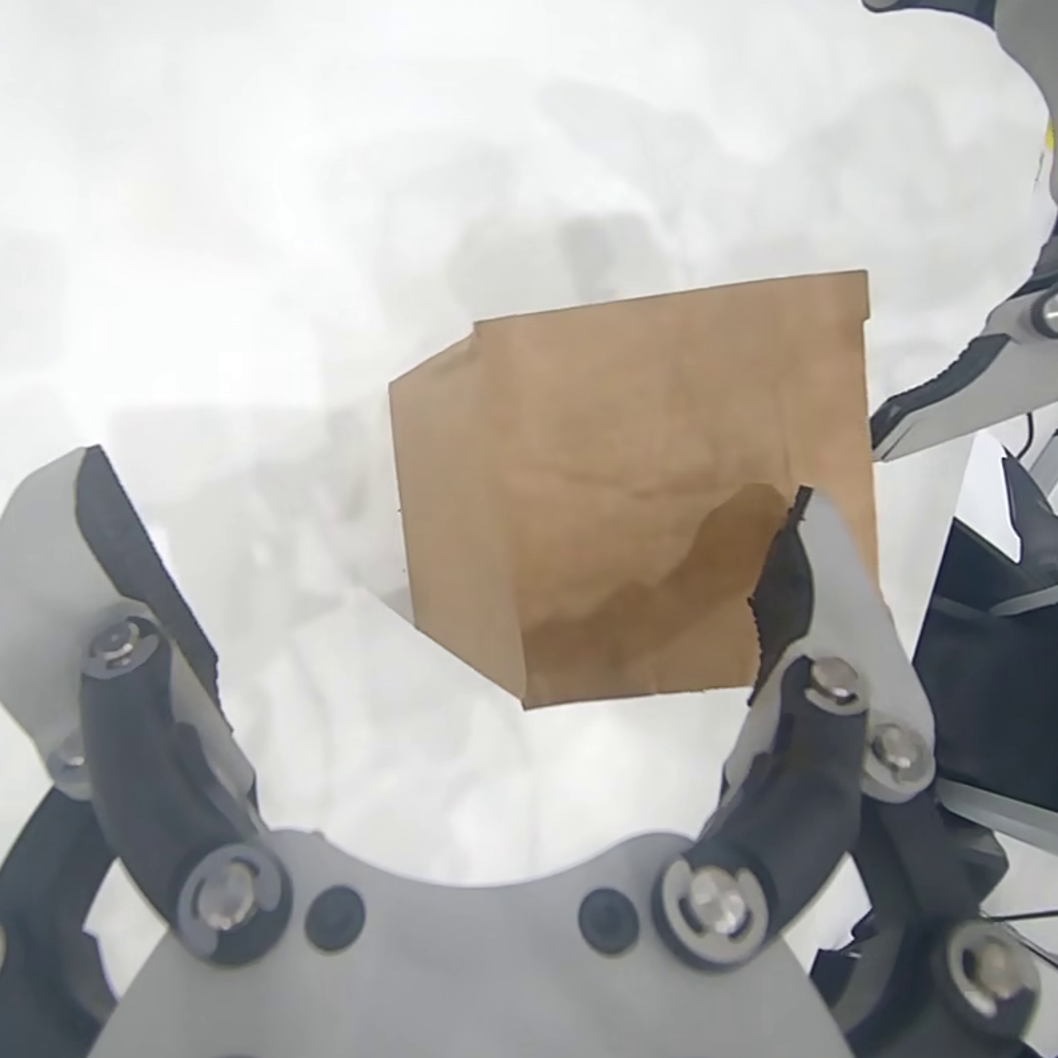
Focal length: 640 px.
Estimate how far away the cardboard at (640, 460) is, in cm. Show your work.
True size: about 7.9 cm
Opposite edges: (624, 301), (664, 692)
Apparent size = sqrt((664 - 624)^2 + (692 - 301)^2) = 393 px
Depth = focal length * true size / apparent size = 640 * 7.9 / 393 = 12.9 cm
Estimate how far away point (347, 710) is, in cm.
19.4
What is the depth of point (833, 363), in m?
0.131
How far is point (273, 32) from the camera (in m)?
0.191
